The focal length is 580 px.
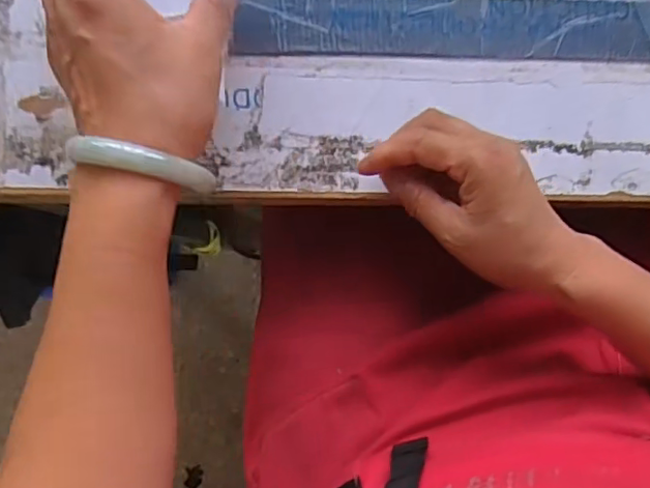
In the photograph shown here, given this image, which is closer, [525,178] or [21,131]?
[525,178]

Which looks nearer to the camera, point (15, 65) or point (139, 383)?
point (139, 383)

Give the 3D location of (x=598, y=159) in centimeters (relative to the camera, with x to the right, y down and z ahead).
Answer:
(18.3, -5.7, 37.9)

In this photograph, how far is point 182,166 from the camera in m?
0.32

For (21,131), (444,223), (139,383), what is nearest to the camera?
(139,383)

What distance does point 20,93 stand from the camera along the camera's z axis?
419 mm

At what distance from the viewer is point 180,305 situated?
1.15 m

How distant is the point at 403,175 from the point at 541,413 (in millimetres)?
173

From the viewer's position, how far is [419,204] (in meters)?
0.35

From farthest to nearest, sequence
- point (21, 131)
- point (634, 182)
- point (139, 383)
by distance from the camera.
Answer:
1. point (21, 131)
2. point (634, 182)
3. point (139, 383)

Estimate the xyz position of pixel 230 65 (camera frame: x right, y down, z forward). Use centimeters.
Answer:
(-5.7, -11.1, 40.8)

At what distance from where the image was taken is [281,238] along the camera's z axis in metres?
0.48

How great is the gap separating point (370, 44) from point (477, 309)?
19.3cm

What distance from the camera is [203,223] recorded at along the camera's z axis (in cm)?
93.0

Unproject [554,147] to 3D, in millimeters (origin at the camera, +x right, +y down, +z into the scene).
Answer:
(154, -64, 384)

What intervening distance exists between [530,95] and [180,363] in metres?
0.92

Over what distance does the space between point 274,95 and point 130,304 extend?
0.561 feet

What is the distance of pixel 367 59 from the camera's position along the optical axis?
0.40m

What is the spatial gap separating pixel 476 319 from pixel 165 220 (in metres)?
0.22

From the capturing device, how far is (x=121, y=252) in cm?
30.3

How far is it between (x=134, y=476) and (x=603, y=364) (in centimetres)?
32.1

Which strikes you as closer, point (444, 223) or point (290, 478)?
point (444, 223)

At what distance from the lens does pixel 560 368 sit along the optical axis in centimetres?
37.7
